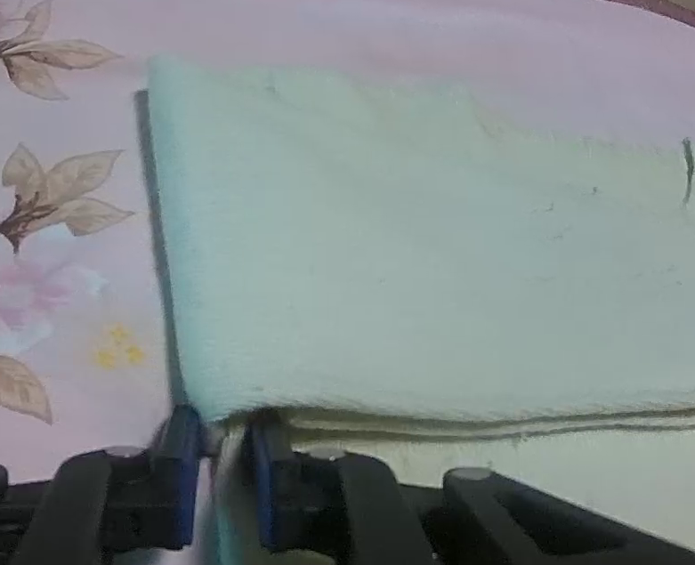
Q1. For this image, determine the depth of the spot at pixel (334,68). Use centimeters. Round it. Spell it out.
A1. twenty-nine centimetres

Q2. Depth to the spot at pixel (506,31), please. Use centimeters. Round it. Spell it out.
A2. thirty-nine centimetres

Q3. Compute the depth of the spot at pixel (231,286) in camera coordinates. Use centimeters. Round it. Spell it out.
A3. seventeen centimetres

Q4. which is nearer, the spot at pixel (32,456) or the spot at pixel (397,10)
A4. the spot at pixel (32,456)

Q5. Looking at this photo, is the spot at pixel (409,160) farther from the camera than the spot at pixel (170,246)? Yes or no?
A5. yes

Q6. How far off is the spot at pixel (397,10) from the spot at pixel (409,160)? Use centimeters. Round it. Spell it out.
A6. sixteen centimetres

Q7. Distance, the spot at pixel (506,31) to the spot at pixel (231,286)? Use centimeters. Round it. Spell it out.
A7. thirty centimetres

